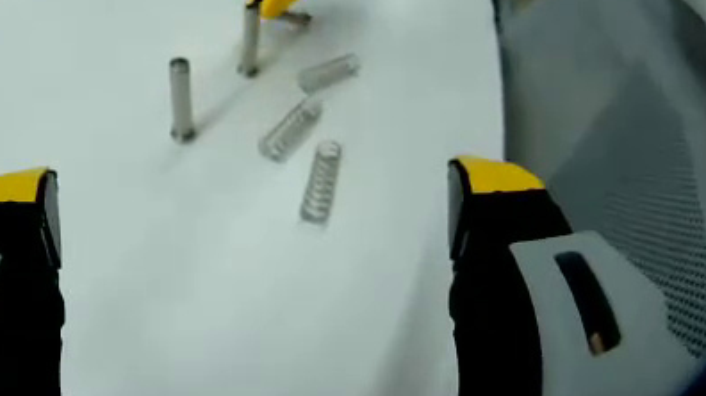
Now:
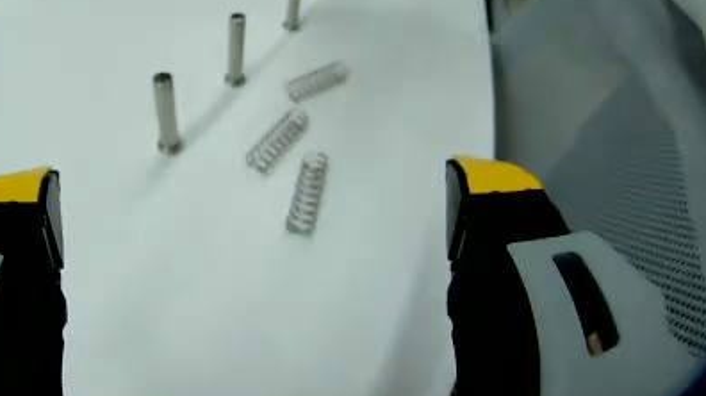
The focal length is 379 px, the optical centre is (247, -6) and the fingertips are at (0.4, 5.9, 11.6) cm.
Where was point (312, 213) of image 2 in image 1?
[326, 201]
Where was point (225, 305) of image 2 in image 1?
[237, 294]
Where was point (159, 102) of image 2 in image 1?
[174, 87]
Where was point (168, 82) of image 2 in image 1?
[184, 67]
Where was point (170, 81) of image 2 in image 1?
[186, 66]
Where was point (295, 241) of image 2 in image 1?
[308, 230]
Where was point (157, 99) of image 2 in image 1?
[173, 84]
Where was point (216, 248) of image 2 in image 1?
[229, 236]
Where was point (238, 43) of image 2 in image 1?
[251, 34]
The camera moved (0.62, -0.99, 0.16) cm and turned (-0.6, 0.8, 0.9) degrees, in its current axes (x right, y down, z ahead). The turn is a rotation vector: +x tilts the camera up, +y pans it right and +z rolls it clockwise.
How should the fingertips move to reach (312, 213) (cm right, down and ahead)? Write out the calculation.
Match in image 1: (326, 201)
Lens distortion: too large to triangulate
Estimated depth ≈ 18.5 cm
Right of the camera ≈ 3.6 cm
Down from the camera ≈ 12.2 cm
Offset = (right, down, depth) − fingertips = (3.6, 12.2, 18.5) − (0.4, 5.9, 11.6) = (3.2, 6.3, 6.9) cm
Between the fingers? no
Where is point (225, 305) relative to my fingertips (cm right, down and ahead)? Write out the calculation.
Match in image 1: (237, 294)
Lens distortion: too large to triangulate
Estimated depth ≈ 13.4 cm
Right of the camera ≈ -1.0 cm
Down from the camera ≈ 14.7 cm
Offset = (right, down, depth) − fingertips = (-1.0, 14.7, 13.4) − (0.4, 5.9, 11.6) = (-1.4, 8.8, 1.8) cm
Between the fingers? no
